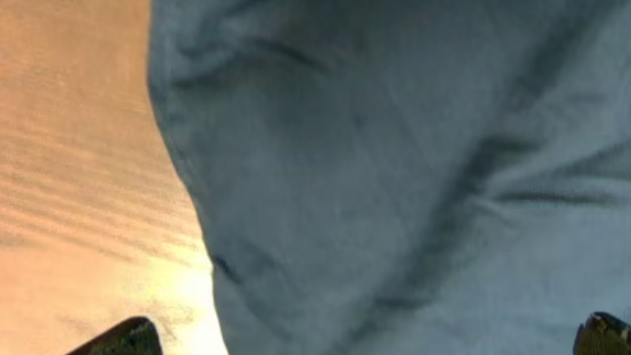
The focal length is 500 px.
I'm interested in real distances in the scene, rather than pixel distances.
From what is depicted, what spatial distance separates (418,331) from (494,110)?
12.2 cm

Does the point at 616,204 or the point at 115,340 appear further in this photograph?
the point at 616,204

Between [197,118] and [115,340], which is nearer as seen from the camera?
[115,340]

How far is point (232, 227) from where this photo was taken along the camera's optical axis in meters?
0.256

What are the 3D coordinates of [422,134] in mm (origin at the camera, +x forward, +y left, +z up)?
(246, -55, 22)

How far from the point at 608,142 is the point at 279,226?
0.176 meters

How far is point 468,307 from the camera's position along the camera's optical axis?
0.255 m

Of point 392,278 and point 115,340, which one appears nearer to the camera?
point 115,340

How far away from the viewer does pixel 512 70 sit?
240 millimetres

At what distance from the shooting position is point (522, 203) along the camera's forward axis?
0.811 feet

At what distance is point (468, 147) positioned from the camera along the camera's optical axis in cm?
24.5

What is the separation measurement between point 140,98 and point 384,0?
0.422 ft

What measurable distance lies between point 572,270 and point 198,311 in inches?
7.72

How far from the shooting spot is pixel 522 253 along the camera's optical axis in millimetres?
250

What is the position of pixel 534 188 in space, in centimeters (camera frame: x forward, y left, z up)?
(24.6, -11.3, -0.6)

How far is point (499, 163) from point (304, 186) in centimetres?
10.0

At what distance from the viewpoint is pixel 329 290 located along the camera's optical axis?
0.844 ft

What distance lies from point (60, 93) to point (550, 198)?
251 mm

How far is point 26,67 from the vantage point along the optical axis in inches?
9.92

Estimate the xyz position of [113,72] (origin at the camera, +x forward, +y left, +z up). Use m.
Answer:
(0.250, 0.097, 0.051)

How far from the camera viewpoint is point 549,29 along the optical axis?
0.236m
